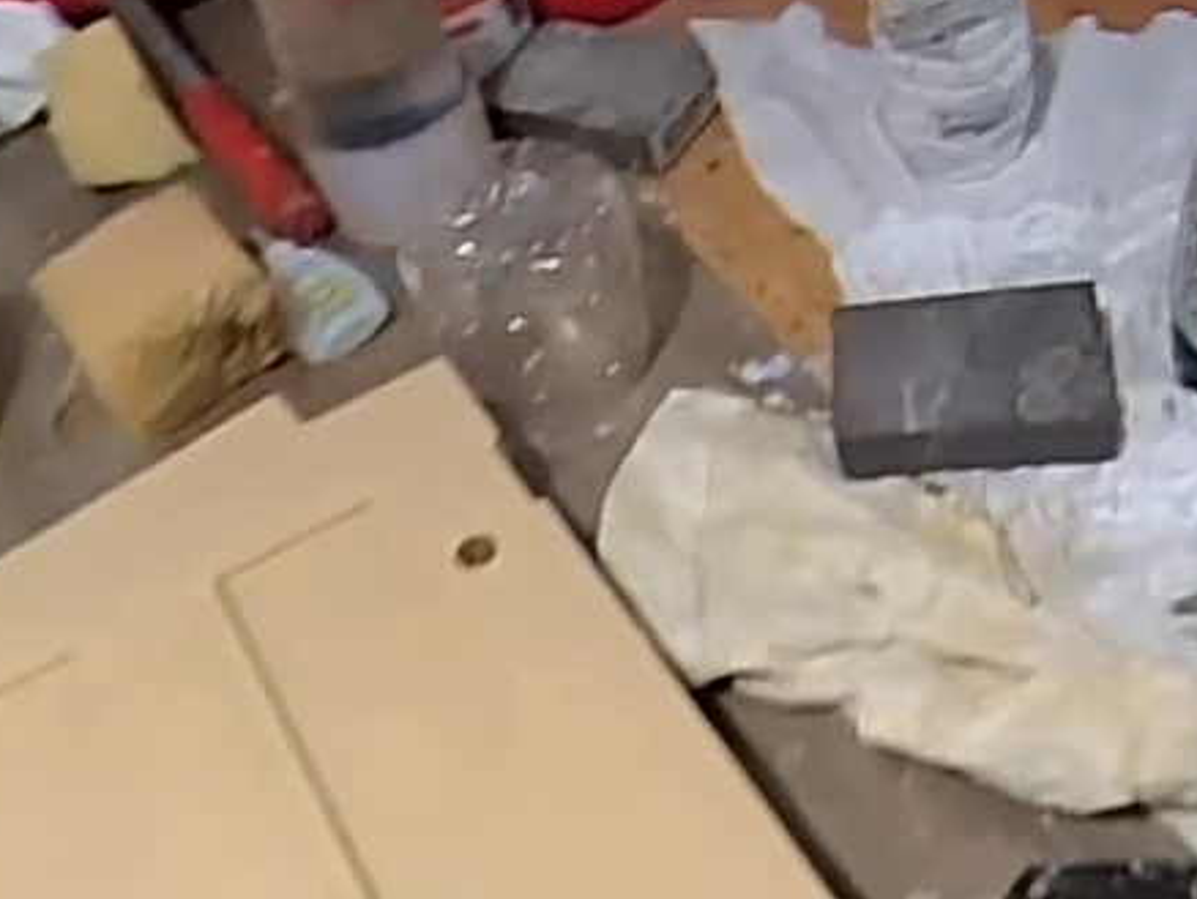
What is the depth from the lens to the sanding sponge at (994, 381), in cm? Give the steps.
Opposite edges: (830, 394), (1116, 372)
Actual size parallel to the image plane ≈ 10.6 cm
Size in the image = √((1116 − 830)² + (394 − 372)²) = 287 px
Focal length ≈ 1660 px
Depth = focal length × actual size / size in the image = 1660 × 10.6 / 287 = 61.3 cm
